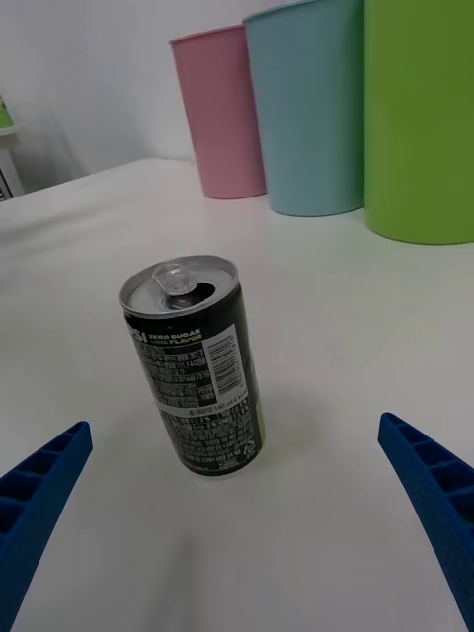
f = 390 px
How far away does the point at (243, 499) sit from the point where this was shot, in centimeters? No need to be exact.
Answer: Around 19 centimeters
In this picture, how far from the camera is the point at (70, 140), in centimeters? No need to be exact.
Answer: Around 144 centimeters
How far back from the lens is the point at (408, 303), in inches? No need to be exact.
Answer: Around 12 inches
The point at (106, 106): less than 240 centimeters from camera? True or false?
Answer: True
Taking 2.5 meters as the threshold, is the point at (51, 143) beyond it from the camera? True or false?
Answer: False
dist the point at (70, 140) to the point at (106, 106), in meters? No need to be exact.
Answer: Around 0.41 meters
